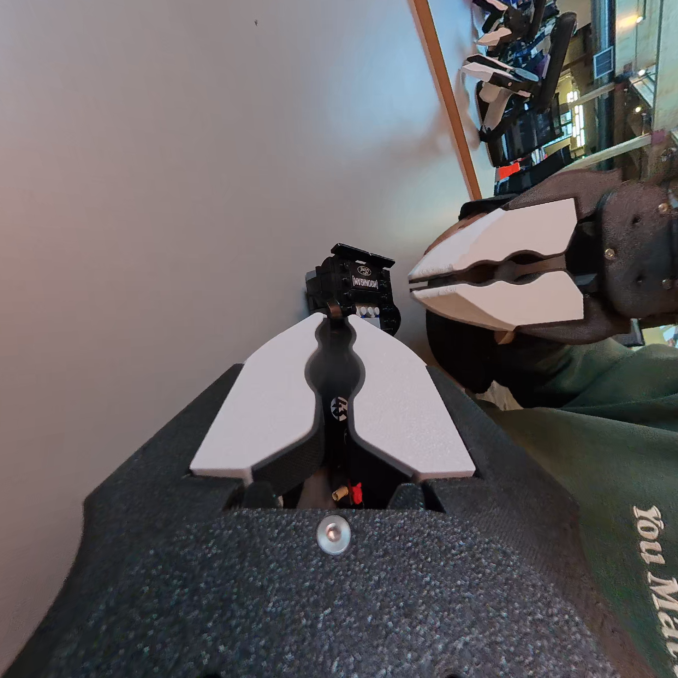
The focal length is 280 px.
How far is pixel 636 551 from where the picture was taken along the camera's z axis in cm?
21.9

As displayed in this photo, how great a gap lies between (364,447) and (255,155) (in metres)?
0.157

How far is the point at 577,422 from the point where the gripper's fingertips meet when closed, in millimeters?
309

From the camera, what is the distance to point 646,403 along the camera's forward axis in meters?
0.288

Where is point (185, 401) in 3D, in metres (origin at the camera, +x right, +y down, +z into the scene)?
(-0.060, 0.025, 0.112)

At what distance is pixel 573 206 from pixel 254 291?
0.168 metres

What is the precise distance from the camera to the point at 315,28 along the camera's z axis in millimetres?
205

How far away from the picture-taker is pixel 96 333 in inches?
3.66

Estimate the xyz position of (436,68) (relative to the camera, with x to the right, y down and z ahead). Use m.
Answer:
(0.150, -0.415, 0.436)

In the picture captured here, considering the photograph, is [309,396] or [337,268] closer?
[309,396]

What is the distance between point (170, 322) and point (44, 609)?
88 mm

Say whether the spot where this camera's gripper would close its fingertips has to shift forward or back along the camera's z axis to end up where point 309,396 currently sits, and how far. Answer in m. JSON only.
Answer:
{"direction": "back", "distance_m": 0.062}

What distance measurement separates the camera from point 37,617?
0.077 metres

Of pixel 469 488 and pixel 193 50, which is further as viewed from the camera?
pixel 193 50

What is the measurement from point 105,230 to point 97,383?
0.170 feet

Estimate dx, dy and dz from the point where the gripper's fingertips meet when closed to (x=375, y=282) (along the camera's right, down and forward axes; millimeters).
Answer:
(23, -24, 26)

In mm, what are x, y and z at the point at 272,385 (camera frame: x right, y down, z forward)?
(-20, 14, 85)

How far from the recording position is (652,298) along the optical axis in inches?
6.01

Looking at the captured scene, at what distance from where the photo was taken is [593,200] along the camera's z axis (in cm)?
14.8

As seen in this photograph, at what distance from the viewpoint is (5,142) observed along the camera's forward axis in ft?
0.267

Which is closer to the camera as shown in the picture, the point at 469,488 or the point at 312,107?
the point at 469,488

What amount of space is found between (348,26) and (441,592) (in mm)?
364

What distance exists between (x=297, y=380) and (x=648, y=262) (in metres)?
0.196

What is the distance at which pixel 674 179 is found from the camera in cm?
461.9

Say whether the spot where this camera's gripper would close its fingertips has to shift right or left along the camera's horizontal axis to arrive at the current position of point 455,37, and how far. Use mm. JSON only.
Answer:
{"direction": "right", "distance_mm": 218}

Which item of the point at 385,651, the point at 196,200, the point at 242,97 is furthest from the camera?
the point at 242,97

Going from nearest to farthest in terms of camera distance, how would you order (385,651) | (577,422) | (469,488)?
(385,651), (469,488), (577,422)
